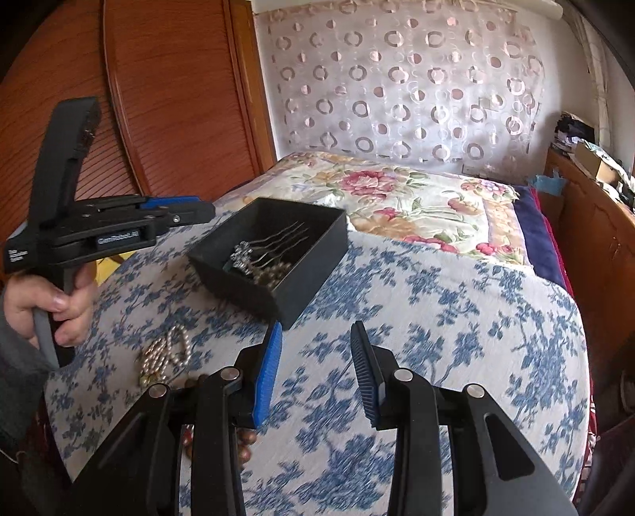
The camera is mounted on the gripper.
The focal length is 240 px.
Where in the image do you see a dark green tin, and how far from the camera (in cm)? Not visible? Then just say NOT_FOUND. NOT_FOUND
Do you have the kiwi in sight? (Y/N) N.
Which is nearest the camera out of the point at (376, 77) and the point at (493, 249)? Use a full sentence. Between the point at (376, 77) and the point at (493, 249), the one closer to the camera is the point at (493, 249).
